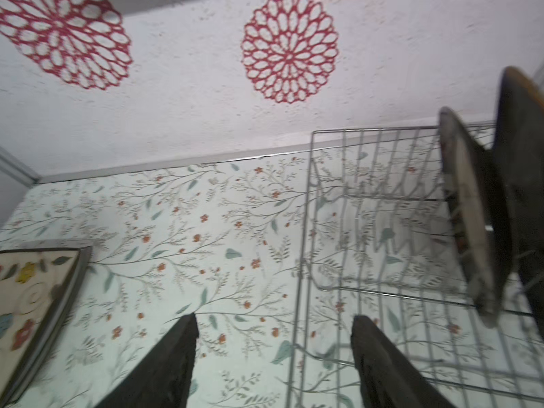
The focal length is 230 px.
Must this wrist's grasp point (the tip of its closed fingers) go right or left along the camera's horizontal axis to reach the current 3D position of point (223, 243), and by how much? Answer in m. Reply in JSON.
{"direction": "left", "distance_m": 0.087}

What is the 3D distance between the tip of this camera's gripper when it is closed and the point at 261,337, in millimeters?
261

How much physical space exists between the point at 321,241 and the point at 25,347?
17.86 inches

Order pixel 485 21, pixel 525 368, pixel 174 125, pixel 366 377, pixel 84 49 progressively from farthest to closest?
pixel 174 125
pixel 84 49
pixel 485 21
pixel 525 368
pixel 366 377

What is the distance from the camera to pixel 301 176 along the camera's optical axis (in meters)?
0.464

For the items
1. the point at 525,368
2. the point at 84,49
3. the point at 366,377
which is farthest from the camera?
the point at 84,49

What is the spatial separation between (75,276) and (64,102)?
33.6 centimetres

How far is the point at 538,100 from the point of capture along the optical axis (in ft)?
0.589

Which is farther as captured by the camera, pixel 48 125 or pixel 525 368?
pixel 48 125

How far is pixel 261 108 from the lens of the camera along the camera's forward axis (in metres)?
0.480

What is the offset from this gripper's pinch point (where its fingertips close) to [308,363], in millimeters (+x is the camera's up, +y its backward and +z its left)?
(-144, -202, -47)

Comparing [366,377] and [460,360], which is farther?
[460,360]

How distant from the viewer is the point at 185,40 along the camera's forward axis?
38.2 centimetres

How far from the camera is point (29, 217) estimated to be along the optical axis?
0.543 meters

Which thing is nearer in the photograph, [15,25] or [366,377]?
[366,377]

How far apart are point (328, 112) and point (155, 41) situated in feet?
1.121

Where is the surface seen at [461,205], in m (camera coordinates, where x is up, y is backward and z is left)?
(-0.001, -0.196, -0.165)

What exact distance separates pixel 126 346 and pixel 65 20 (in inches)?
19.11

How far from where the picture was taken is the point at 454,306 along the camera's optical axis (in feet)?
0.978

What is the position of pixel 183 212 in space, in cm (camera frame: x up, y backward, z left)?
(-1.6, -46.9, 18.1)

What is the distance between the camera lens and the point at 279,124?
1.677 feet

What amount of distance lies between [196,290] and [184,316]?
0.310m

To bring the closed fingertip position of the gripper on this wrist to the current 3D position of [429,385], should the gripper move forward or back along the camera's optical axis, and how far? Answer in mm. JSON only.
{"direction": "back", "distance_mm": 36}

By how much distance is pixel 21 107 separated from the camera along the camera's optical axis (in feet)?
1.581

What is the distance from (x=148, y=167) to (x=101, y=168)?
162 millimetres

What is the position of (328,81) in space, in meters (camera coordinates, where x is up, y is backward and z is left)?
(0.221, -0.432, -0.108)

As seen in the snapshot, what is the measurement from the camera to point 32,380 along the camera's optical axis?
0.342 meters
